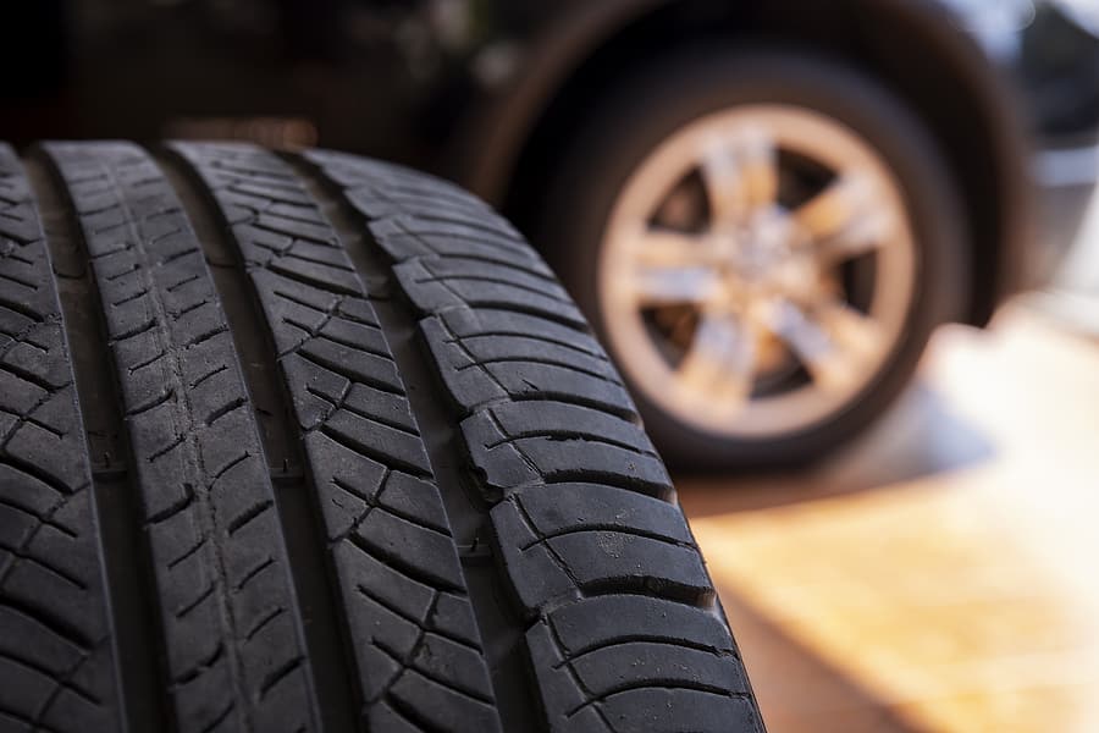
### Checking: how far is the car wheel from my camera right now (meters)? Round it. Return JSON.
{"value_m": 2.8}

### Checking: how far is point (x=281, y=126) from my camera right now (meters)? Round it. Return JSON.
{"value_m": 2.6}

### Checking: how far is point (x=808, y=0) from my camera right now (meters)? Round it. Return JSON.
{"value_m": 2.8}

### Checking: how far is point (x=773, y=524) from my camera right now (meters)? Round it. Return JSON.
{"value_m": 2.8}

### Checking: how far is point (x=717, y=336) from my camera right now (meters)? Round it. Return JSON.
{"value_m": 2.8}

